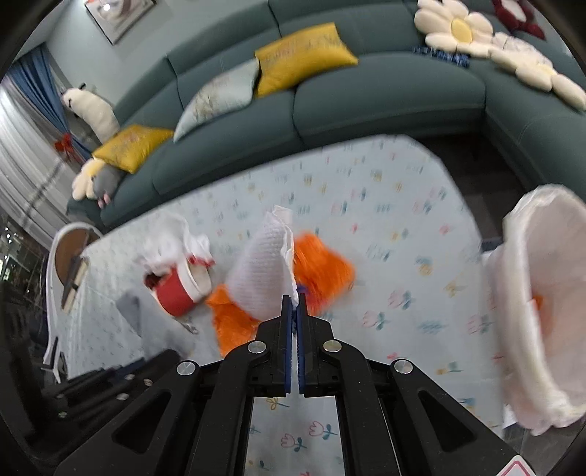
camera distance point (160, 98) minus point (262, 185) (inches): 28.3
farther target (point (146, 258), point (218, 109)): point (218, 109)
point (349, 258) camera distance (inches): 8.8
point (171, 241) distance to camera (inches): 10.5
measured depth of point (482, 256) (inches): 6.5
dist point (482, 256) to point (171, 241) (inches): 14.1
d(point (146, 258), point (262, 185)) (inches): 8.0
